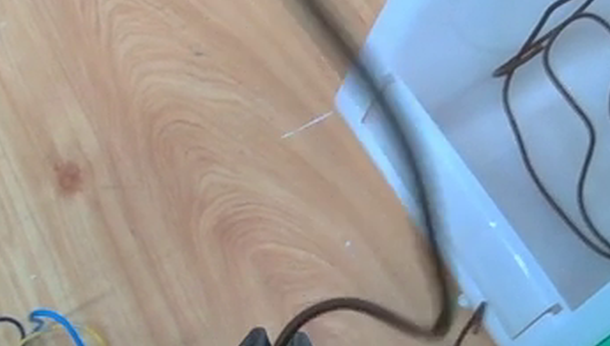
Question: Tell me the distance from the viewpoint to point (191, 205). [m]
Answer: Somewhere near 0.306 m.

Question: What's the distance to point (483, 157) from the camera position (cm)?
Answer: About 28.0 cm from the camera.

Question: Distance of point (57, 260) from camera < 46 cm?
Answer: Yes.

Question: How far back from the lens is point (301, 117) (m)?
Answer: It's roughly 0.310 m from the lens.

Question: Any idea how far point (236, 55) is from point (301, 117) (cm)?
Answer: It's about 4.4 cm.

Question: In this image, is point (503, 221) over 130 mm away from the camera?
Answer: Yes.

